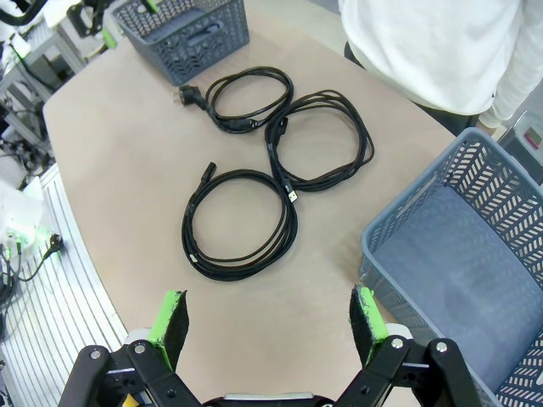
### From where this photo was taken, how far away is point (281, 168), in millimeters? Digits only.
447

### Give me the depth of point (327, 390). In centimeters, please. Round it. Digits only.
33

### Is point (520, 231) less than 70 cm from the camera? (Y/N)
Y

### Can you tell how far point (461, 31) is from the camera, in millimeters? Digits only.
338

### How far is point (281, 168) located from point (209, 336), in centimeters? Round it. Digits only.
26

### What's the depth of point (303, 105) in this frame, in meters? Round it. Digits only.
0.49

